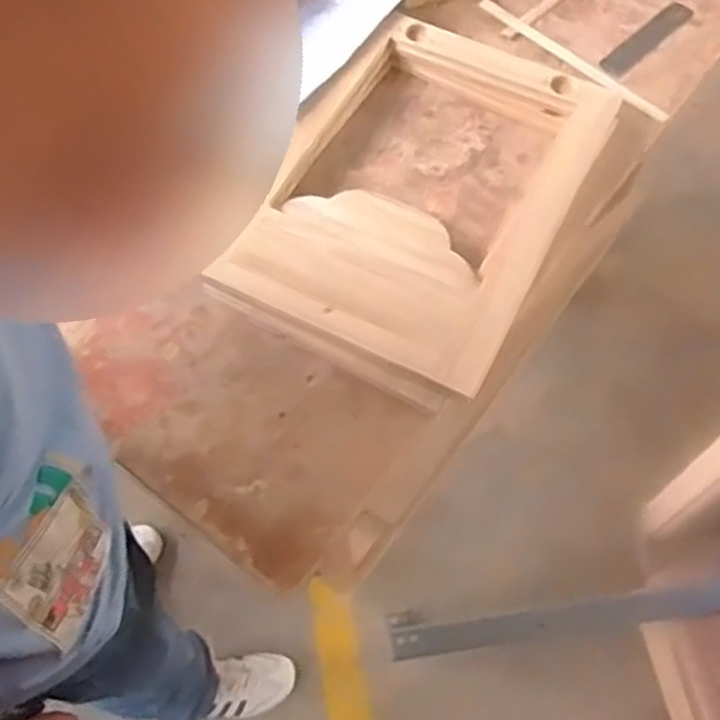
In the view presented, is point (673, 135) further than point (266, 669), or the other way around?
point (673, 135)

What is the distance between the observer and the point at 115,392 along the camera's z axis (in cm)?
84.4

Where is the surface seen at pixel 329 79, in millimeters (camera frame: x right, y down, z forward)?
(-39, -357, 991)

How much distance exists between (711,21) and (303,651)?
1225 mm

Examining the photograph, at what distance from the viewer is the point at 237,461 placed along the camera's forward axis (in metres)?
0.816

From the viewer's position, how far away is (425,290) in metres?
0.860

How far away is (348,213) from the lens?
2.986ft

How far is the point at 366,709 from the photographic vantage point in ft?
4.612

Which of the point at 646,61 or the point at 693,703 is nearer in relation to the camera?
the point at 693,703

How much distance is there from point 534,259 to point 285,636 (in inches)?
35.82

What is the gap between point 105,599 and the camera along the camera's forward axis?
2.287 feet

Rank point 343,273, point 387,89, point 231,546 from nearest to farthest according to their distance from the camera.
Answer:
point 231,546 < point 343,273 < point 387,89

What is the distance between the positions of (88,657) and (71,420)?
0.762 ft

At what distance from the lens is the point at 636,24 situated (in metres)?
1.104

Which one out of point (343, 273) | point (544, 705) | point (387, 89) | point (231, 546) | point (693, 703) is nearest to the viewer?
point (693, 703)

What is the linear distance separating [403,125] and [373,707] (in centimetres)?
100.0

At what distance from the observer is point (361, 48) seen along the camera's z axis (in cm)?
102.0

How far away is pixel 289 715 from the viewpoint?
4.590ft

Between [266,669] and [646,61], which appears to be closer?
[646,61]

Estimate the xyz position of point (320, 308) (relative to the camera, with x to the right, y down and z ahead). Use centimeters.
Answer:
(-4.4, -5.8, 87.6)

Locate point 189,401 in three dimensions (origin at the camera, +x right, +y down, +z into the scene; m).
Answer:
(-0.183, 0.045, 0.842)

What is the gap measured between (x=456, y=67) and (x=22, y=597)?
83.4 cm

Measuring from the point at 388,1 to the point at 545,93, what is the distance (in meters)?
0.256
